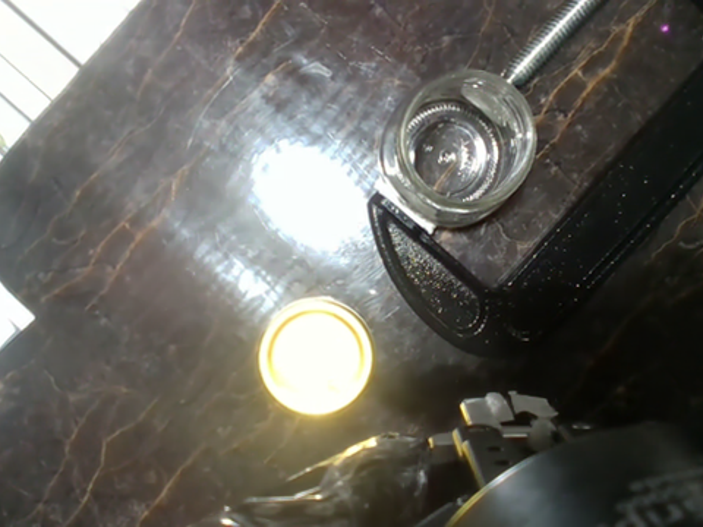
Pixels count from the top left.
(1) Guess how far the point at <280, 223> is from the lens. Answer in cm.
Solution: Depth: 41.9 centimetres.
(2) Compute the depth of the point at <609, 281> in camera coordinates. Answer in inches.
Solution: Maybe 16.2 inches.
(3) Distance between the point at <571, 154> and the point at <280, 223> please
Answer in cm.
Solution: Somewhere around 18.8 centimetres.
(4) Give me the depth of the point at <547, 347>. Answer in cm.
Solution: Depth: 41.3 centimetres.
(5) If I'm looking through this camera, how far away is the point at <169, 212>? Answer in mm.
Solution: Estimated at 423 millimetres.
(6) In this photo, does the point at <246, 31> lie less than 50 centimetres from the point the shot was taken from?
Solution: yes
